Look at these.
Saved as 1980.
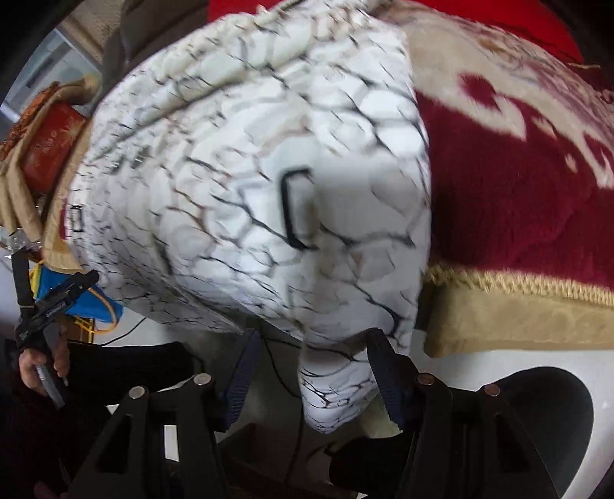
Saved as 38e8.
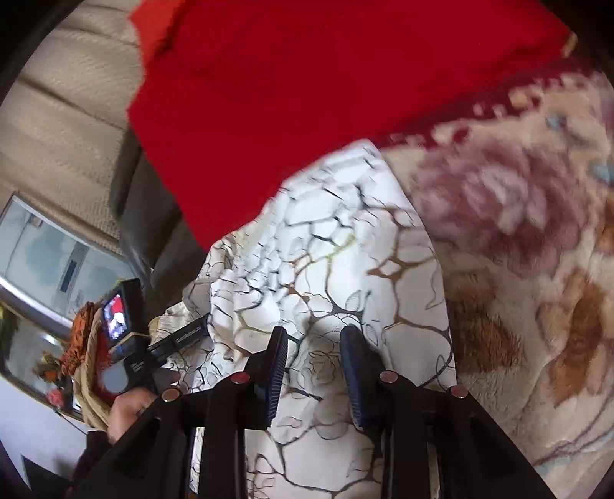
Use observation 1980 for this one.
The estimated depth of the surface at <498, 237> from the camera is 0.087 m.
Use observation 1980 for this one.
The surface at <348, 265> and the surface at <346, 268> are 0.002 m apart.
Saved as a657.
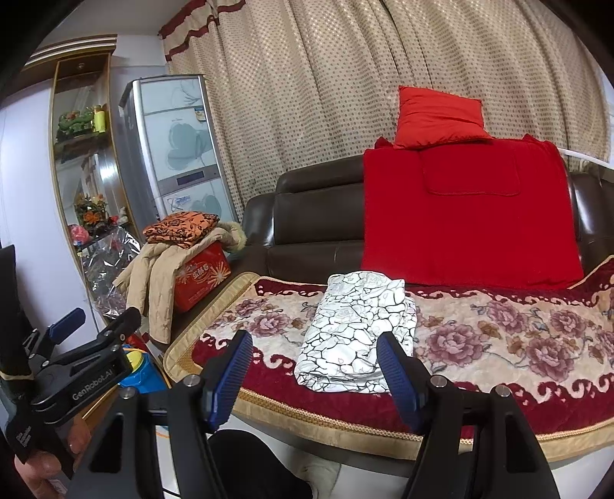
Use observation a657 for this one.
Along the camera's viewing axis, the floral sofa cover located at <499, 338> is 0.374 m out.
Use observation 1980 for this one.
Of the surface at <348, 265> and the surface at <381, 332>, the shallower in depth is the surface at <348, 265>.
